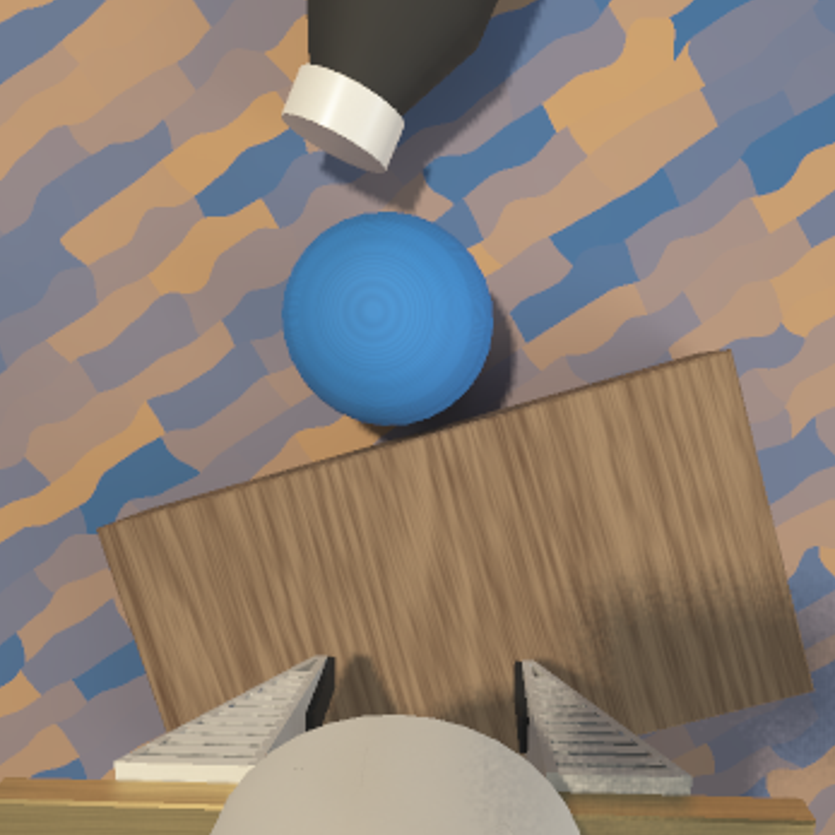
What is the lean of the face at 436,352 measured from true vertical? 52°
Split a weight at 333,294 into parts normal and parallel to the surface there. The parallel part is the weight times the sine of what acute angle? 22°
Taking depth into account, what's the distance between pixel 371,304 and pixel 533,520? 7.3 cm
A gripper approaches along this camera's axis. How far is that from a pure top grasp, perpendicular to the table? 7°
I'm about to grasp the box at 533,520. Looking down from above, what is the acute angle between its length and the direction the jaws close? 17°
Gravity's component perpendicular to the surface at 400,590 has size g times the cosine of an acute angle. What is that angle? 0°
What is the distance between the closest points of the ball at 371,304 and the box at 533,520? 0.4 cm
